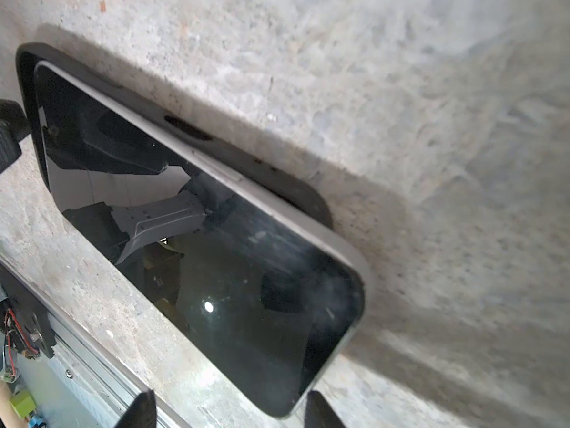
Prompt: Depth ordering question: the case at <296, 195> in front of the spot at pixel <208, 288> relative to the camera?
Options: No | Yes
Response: Yes

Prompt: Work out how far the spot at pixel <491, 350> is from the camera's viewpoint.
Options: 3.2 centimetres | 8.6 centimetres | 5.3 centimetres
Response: 8.6 centimetres

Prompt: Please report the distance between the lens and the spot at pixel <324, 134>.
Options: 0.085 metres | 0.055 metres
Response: 0.085 metres

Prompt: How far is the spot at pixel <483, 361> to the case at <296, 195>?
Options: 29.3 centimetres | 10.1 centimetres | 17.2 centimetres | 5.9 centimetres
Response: 5.9 centimetres

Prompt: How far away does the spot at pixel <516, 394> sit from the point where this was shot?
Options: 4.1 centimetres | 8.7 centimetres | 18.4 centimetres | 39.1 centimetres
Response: 8.7 centimetres

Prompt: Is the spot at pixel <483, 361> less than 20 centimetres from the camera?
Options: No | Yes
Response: Yes

